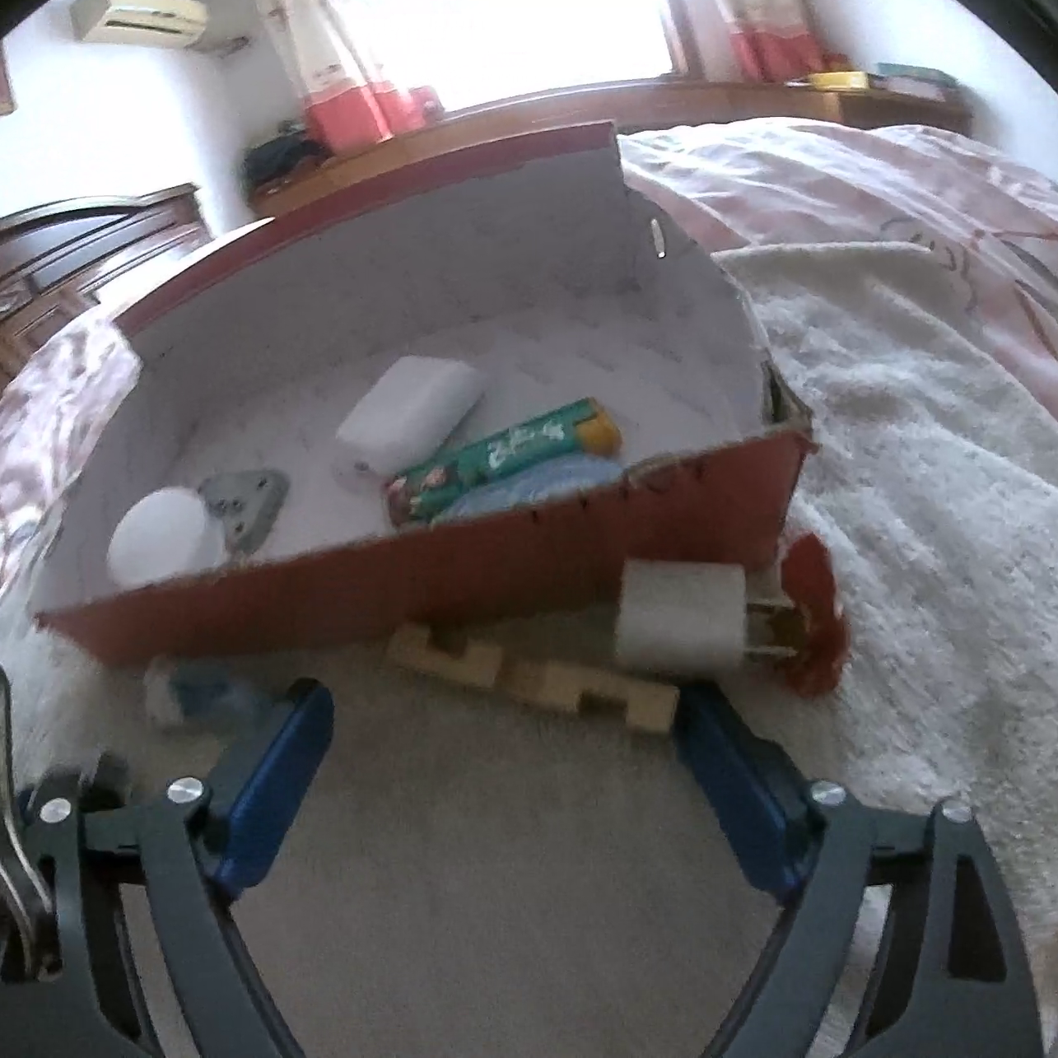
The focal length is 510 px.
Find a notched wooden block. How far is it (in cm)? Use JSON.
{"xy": [530, 679], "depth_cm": 12.1}
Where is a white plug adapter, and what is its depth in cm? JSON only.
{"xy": [678, 617], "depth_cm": 10.2}
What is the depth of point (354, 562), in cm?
10.9
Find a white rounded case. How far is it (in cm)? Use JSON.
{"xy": [410, 407], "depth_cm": 17.2}
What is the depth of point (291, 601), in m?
0.123
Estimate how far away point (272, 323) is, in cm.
22.2
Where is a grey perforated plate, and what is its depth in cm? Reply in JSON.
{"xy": [245, 501], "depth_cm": 19.2}
